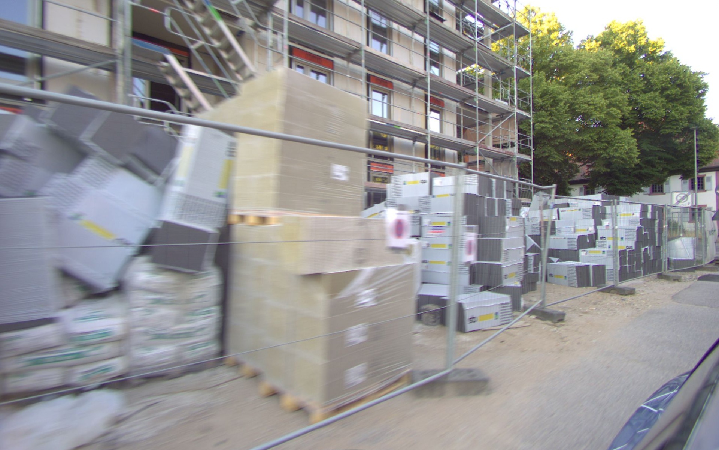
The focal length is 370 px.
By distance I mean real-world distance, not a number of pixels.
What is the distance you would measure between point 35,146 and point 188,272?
2161 mm

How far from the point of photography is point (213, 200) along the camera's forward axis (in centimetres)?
390

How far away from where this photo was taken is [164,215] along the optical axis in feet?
12.4

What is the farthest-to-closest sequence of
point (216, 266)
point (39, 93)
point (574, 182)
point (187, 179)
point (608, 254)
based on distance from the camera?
point (574, 182) > point (608, 254) > point (216, 266) > point (187, 179) > point (39, 93)

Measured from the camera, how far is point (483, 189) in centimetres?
730

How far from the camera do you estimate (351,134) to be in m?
4.08

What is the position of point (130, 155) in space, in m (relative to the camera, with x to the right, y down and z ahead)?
(-2.49, -0.70, 4.14)

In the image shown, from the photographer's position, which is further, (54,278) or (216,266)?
(216,266)

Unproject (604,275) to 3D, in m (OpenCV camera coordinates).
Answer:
(6.06, 1.27, 9.02)

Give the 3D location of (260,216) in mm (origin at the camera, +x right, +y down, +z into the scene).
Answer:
(-938, -42, 3689)

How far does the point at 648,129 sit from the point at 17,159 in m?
40.3

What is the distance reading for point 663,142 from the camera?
3051cm

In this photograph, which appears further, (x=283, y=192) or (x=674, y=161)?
(x=674, y=161)

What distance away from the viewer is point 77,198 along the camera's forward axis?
3810mm

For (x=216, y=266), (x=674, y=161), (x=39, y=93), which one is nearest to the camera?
(x=39, y=93)

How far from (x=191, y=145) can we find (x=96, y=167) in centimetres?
118

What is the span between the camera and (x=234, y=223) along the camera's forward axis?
402cm

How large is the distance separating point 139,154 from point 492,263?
5640mm

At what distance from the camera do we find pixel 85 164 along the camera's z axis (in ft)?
13.0

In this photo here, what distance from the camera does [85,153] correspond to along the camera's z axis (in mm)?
4344

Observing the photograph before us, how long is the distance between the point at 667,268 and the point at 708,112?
26.5 meters

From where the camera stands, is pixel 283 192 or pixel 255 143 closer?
pixel 283 192

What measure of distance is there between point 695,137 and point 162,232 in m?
38.1
